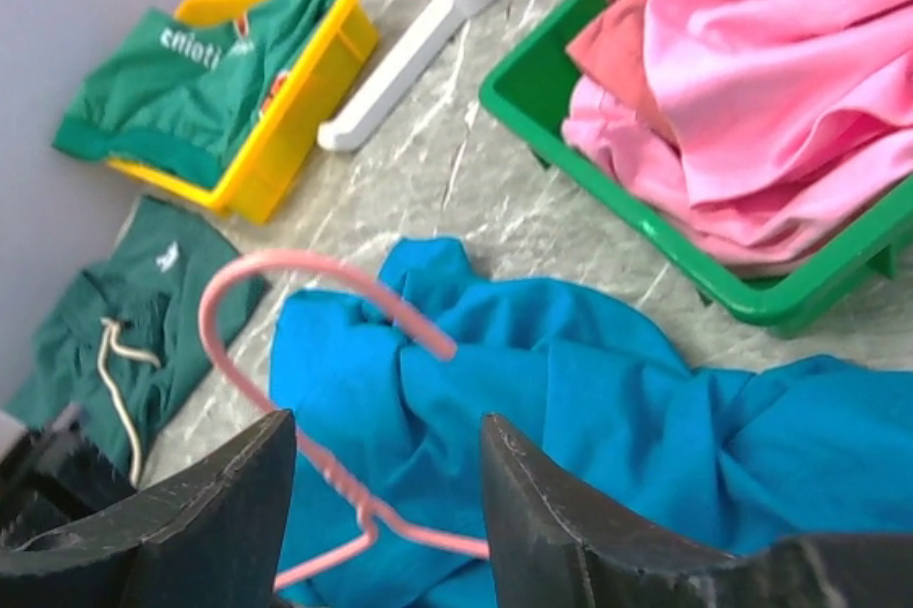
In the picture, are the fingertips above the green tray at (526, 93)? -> no
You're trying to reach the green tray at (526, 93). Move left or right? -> right
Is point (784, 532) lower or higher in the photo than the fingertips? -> lower
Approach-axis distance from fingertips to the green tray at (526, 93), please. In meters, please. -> 0.31
